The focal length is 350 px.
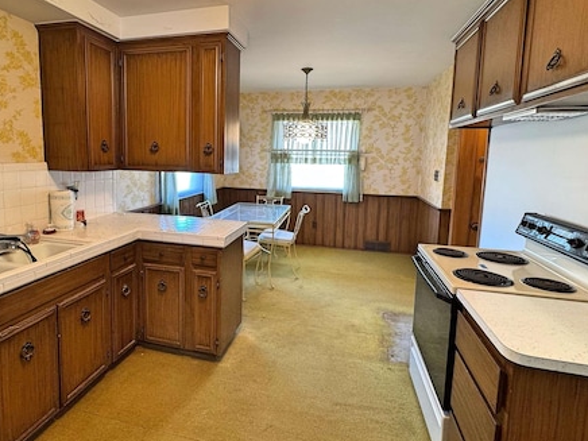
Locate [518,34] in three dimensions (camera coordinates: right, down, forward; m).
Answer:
(1.08, -0.92, 1.81)

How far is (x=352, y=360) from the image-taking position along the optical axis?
107 inches

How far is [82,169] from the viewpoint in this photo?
227 cm

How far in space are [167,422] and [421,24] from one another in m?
3.15

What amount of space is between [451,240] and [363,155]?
6.10 feet

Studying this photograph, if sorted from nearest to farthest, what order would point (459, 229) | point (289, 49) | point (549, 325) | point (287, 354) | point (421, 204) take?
1. point (549, 325)
2. point (287, 354)
3. point (289, 49)
4. point (459, 229)
5. point (421, 204)

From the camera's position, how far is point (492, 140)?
283 centimetres

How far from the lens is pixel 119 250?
2247 mm

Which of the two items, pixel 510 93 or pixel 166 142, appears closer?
pixel 510 93

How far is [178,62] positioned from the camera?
7.90ft

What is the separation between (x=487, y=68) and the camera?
2.17 m

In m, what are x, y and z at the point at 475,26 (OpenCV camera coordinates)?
(1.18, -1.30, 2.41)

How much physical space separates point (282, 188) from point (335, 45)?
2804mm

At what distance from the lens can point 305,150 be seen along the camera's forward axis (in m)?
5.53

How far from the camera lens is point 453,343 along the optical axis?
5.87 feet

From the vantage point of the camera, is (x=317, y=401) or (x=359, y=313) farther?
(x=359, y=313)

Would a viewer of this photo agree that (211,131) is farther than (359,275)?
No

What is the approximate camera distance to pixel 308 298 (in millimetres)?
3722

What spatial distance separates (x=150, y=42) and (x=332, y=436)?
2.80 metres

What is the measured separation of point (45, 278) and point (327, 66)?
3468 mm

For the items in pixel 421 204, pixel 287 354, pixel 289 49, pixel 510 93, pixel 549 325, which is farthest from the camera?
pixel 421 204

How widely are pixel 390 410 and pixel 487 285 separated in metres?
1.00

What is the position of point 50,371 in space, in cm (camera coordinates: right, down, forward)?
(-129, 79, 178)
